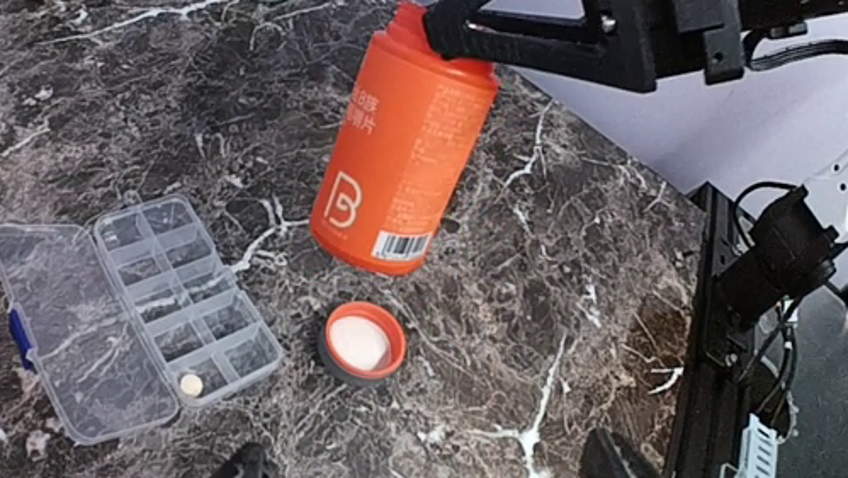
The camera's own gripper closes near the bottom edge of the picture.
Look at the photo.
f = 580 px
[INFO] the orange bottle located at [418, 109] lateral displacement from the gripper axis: 4 millimetres to the left
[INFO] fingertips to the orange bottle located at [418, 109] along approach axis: 132 millimetres
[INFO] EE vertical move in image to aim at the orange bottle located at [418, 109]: up
